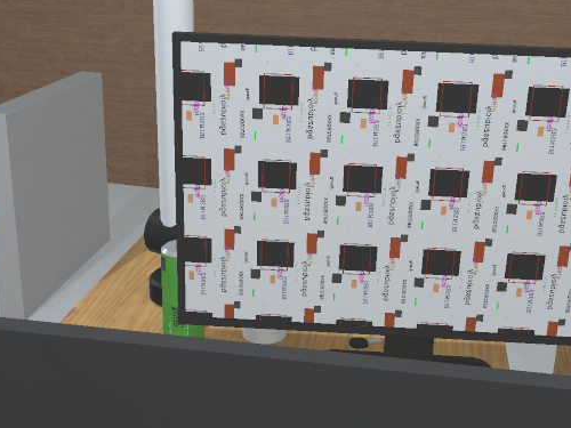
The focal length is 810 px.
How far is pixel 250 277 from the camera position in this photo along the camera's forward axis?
35.90 inches

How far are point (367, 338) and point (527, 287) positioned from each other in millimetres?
263

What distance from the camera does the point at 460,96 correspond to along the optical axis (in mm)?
825

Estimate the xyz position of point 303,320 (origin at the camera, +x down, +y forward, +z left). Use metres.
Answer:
(0.121, 0.925, -0.020)

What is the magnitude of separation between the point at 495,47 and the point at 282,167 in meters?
0.249

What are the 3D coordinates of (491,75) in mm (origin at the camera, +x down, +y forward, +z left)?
(-140, 816, -208)

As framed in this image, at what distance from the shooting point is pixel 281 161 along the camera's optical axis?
86.3 cm

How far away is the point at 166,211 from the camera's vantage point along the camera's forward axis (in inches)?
44.22

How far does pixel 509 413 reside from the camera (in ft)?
1.969

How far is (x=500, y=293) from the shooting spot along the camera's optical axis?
89.5 centimetres

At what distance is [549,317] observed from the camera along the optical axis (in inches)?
35.45

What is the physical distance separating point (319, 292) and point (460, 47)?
0.307 meters

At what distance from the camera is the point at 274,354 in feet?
2.049

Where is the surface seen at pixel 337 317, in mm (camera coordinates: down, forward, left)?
(118, 920, -59)

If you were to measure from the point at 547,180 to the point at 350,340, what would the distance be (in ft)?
1.162

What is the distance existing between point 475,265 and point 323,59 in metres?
0.279

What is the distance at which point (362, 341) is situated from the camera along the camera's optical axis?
3.496 ft
